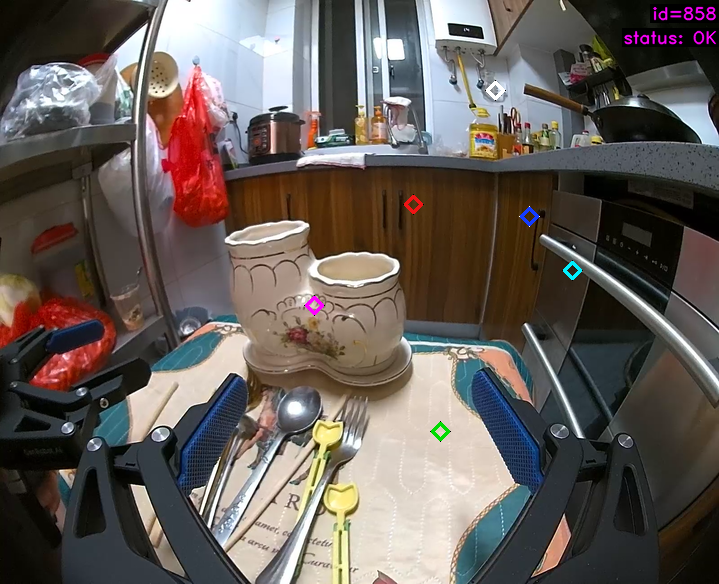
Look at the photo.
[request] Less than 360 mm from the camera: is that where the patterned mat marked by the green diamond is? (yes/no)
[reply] Yes.
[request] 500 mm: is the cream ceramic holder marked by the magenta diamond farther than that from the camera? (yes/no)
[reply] No.
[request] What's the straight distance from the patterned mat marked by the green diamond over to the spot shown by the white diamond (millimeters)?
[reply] Approximately 1724 mm.
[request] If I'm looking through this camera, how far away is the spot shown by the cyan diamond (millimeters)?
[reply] Approximately 406 mm.
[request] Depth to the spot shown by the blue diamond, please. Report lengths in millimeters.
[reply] Approximately 621 mm.
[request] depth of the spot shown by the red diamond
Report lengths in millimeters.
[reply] Approximately 1005 mm.
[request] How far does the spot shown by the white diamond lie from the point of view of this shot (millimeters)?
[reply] Approximately 1105 mm.
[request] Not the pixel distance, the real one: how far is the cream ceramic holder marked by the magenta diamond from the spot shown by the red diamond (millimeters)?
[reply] Approximately 885 mm.
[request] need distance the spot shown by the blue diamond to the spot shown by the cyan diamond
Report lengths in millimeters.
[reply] Approximately 278 mm.
